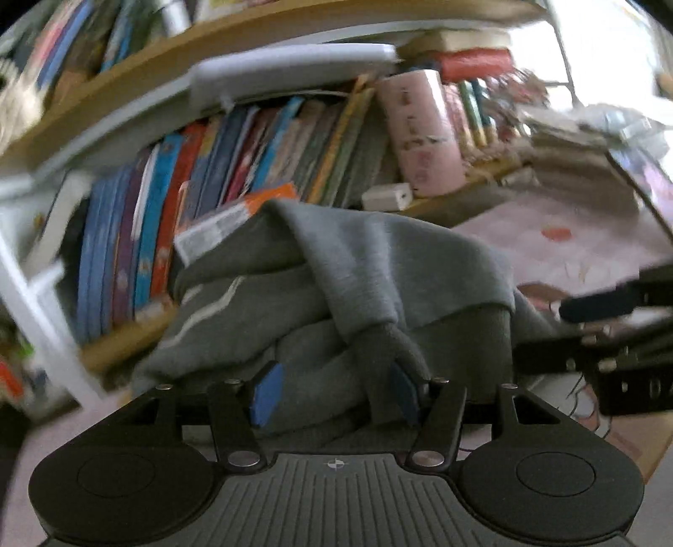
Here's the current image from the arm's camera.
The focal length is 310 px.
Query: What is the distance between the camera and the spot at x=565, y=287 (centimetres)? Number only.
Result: 18.5
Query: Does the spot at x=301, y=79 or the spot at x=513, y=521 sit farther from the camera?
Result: spot at x=301, y=79
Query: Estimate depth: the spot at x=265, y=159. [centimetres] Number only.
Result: 36.5
